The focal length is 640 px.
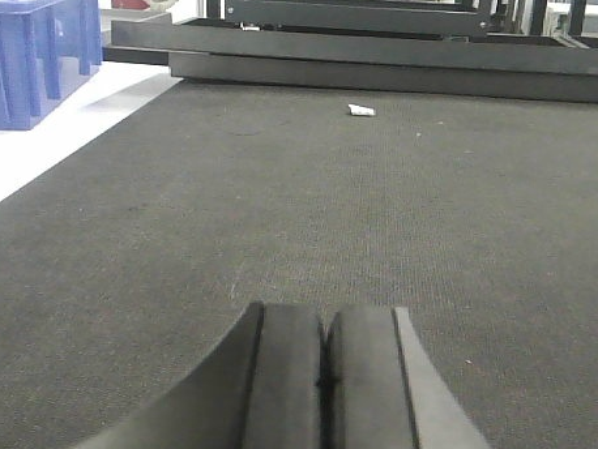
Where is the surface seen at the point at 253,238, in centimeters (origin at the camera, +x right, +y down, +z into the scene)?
(-3.4, 1.0, 48.7)

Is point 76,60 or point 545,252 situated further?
point 76,60

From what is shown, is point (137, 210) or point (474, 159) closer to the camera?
point (137, 210)

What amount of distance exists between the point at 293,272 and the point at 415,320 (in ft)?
0.311

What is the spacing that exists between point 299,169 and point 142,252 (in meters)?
0.223

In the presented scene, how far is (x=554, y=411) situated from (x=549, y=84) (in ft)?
2.360

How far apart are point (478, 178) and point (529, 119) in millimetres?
268

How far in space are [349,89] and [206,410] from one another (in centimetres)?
90.7

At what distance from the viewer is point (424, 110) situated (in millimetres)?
862

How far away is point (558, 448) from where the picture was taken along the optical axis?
293 millimetres

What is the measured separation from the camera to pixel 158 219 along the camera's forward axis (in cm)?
51.5

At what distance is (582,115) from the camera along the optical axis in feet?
2.838

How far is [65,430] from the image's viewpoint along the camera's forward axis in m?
0.296

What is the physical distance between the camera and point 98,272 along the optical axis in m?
0.433

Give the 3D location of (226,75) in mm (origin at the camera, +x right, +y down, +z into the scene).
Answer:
(-109, -227, 967)

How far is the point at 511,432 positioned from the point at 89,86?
2.934 feet

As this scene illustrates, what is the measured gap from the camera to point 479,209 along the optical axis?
1.811 feet

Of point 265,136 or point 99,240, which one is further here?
point 265,136

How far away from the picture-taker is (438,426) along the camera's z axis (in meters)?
0.083

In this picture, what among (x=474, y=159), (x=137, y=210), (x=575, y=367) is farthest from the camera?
(x=474, y=159)

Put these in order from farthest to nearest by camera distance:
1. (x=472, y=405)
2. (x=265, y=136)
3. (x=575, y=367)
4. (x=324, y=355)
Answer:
(x=265, y=136), (x=575, y=367), (x=472, y=405), (x=324, y=355)

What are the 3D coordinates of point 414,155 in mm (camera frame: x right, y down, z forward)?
(124, -74, 683)

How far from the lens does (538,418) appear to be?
31.0 centimetres
